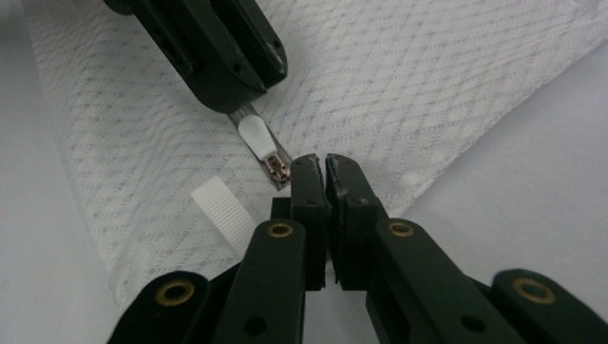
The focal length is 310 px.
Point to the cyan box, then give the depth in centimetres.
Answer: I don't see the cyan box anywhere in the frame.
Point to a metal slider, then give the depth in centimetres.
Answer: (278,171), 10.8 cm
